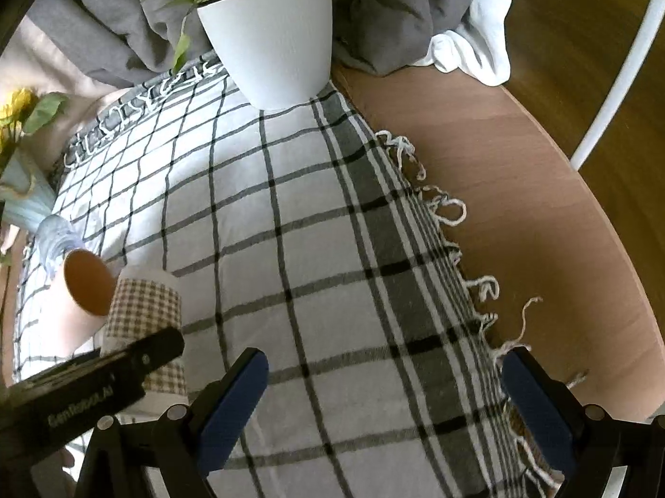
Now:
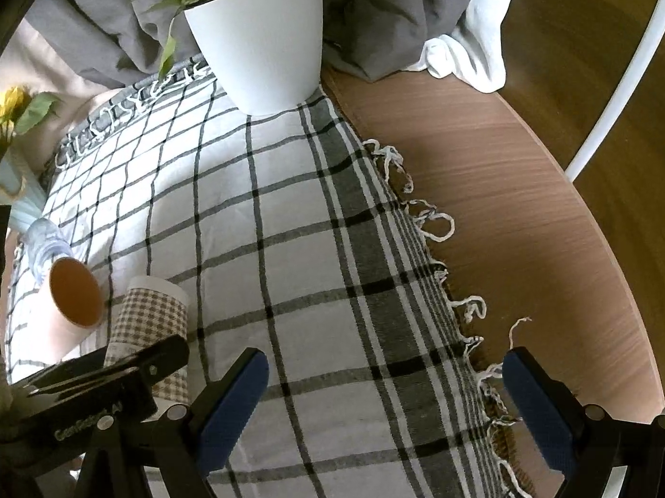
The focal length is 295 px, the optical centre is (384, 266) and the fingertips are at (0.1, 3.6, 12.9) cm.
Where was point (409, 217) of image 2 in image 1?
[423, 203]
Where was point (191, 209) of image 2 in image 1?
[207, 200]
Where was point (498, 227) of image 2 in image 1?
[507, 212]
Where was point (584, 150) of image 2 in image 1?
[588, 138]
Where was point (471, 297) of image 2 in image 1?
[484, 277]
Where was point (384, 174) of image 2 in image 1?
[397, 163]
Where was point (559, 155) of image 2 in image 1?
[563, 143]
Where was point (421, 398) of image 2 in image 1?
[438, 375]
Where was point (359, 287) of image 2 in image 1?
[376, 269]
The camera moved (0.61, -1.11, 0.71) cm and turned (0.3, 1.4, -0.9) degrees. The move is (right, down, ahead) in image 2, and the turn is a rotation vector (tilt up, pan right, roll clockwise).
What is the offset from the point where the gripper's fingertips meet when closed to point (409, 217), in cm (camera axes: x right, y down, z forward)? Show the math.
Same point in image 1: (423, 203)
Lens distortion: too large to triangulate
Depth by eye ≈ 21.6 cm
Right of the camera = (x - centre x) * depth / focal length = (409 - 384) * 21.6 / 295 = 1.8 cm
Down from the camera = (y - centre y) * depth / focal length = (217 - 266) * 21.6 / 295 = -3.6 cm
From the fingertips = (right, down, depth) - fingertips = (1.8, -3.6, 21.6) - (0.1, 3.6, 12.9) = (1.7, -7.2, 8.7) cm
Between the fingers? no
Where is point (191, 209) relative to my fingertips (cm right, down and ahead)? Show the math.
Same point in image 1: (207, 200)
Lens distortion: too large to triangulate
Depth by eye ≈ 22.7 cm
Right of the camera ≈ -17.9 cm
Down from the camera ≈ -5.3 cm
From the fingertips = (right, down, depth) - fingertips = (-17.9, -5.3, 22.7) - (0.1, 3.6, 12.9) = (-18.0, -8.9, 9.8) cm
Between the fingers? no
